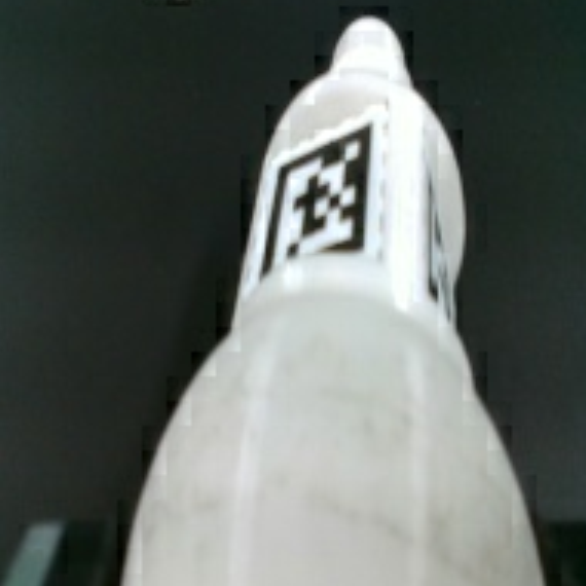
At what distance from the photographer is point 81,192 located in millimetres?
134

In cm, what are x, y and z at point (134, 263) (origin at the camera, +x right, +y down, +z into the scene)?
(-4.2, -0.4, 12.8)

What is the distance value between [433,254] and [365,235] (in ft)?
0.045

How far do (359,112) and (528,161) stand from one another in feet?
0.311

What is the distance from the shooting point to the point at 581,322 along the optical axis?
13.5 centimetres

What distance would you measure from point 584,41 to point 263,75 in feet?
0.383

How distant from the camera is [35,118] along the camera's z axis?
0.142 m

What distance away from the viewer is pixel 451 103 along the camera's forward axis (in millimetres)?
159

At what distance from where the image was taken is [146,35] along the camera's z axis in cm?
15.7

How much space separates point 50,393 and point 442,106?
4.85 inches

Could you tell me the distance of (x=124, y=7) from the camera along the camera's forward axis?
0.525ft

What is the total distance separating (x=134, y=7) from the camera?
0.161m

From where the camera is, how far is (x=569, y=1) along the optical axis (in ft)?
0.601

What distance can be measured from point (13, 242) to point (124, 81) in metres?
0.042

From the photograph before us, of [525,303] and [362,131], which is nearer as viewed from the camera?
[362,131]

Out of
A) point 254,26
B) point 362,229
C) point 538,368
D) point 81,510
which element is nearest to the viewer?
point 362,229

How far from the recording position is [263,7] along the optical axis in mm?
166

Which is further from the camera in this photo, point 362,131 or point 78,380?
point 78,380

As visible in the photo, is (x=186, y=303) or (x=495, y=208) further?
(x=495, y=208)

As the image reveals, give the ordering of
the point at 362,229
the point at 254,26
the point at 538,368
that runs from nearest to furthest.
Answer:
1. the point at 362,229
2. the point at 538,368
3. the point at 254,26

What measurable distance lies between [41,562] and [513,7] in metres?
0.178

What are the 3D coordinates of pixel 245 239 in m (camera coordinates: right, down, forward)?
(-0.013, -0.008, 0.134)

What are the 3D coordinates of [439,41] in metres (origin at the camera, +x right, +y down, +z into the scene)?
(0.051, -0.049, 0.169)
